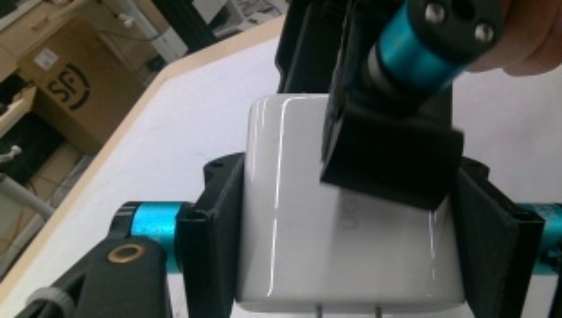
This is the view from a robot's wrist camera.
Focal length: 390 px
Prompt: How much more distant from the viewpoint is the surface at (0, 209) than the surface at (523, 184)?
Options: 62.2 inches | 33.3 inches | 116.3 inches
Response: 62.2 inches

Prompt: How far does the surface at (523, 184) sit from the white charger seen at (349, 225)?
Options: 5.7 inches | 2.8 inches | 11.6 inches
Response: 5.7 inches

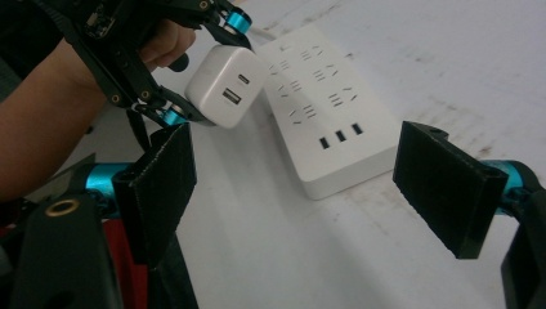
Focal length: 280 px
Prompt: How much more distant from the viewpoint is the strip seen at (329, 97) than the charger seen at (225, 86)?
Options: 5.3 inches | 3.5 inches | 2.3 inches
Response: 3.5 inches

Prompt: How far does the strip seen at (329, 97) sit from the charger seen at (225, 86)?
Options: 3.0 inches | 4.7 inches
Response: 4.7 inches

